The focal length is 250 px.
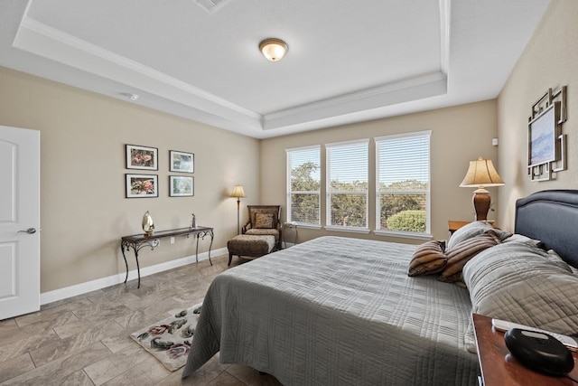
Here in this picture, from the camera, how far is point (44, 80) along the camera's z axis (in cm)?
300

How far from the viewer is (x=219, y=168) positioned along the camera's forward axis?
5.20 m

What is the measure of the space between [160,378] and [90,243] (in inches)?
95.6

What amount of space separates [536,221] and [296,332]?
1.86 metres

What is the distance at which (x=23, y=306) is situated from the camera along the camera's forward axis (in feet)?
8.97

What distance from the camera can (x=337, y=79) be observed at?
3553mm

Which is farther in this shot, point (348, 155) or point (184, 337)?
point (348, 155)

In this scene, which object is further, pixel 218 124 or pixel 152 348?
pixel 218 124

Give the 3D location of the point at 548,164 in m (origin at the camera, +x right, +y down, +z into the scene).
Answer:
(1.92, -0.21, 1.88)

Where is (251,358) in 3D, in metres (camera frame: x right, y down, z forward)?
(-0.24, 1.06, 1.64)

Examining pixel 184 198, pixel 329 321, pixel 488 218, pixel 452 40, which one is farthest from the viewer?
pixel 184 198

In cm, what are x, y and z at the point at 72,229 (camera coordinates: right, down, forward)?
(-276, 46, 325)

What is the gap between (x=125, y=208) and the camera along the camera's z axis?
376 centimetres

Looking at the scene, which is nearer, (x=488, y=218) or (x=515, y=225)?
(x=515, y=225)

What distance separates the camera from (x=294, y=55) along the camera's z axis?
9.68 feet

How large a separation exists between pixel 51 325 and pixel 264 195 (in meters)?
4.20

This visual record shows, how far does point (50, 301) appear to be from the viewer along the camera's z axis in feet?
10.0

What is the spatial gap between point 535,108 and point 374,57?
1.63 metres

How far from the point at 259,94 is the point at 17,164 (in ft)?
10.0

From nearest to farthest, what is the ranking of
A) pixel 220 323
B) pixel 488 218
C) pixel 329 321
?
pixel 329 321, pixel 220 323, pixel 488 218

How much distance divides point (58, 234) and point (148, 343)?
6.61 ft

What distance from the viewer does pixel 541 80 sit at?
2020 millimetres

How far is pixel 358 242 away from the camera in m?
2.94
